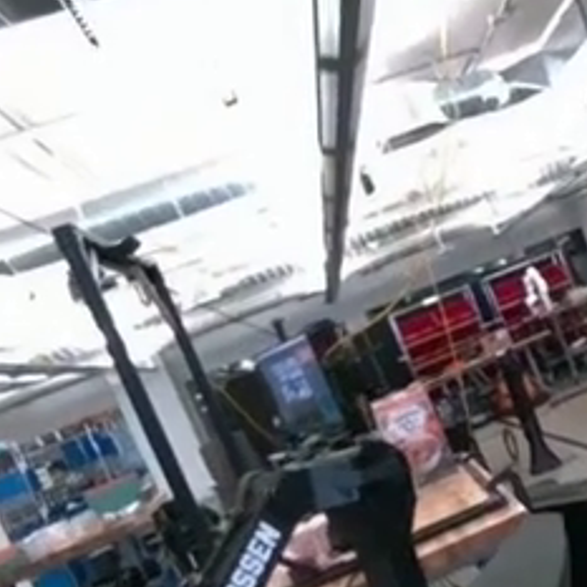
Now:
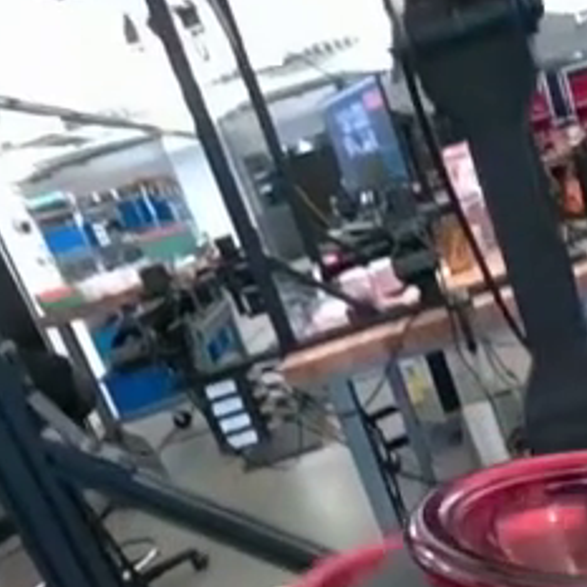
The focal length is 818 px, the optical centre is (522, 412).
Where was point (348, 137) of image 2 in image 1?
[285, 385]
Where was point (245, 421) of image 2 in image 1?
out of view
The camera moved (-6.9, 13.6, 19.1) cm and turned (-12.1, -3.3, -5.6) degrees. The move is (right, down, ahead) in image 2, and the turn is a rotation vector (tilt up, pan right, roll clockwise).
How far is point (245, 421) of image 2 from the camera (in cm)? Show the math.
In image 1: out of view, so can't triangulate
Estimated depth ≈ 189.5 cm
